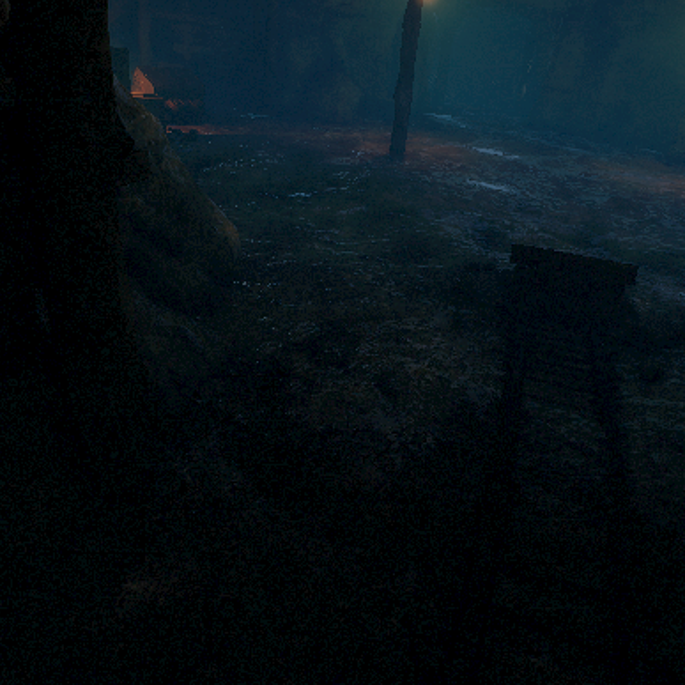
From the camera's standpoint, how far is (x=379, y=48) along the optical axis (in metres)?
20.0

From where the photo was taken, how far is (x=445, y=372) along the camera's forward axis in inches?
179

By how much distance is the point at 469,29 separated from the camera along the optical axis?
28.9 metres

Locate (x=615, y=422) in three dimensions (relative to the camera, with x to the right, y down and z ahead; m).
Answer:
(1.99, 0.57, 4.00)

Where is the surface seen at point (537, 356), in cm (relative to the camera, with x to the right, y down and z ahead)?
(176, 12, 498)

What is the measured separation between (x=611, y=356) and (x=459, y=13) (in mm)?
24700

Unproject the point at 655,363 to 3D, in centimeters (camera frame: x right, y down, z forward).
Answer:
(283, 19, 489)

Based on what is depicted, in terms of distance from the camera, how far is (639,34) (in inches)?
767

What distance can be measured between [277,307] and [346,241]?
236 cm

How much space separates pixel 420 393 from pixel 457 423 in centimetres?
36

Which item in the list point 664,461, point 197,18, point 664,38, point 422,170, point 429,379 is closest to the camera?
point 664,461

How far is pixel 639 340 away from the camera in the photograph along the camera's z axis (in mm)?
5499

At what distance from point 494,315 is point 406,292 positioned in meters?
0.98

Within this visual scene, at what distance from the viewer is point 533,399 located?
4.39 m

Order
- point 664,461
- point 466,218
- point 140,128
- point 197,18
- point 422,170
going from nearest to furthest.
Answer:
point 664,461
point 140,128
point 466,218
point 422,170
point 197,18

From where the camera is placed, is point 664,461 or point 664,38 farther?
point 664,38

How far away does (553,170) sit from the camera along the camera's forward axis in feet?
44.6

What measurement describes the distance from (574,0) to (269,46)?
38.9 feet

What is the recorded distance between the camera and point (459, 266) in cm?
669

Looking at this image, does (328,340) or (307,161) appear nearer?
(328,340)

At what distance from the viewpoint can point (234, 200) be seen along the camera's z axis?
8.77 meters

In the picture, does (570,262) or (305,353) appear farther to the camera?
(570,262)

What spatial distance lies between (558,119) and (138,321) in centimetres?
2190
